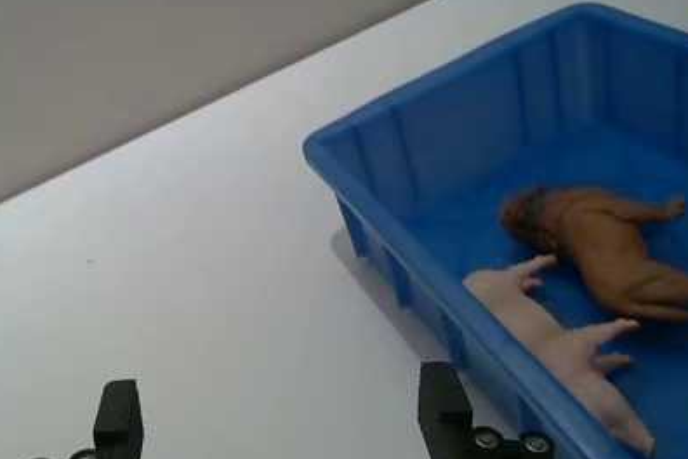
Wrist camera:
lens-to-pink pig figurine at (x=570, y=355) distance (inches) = 9.5
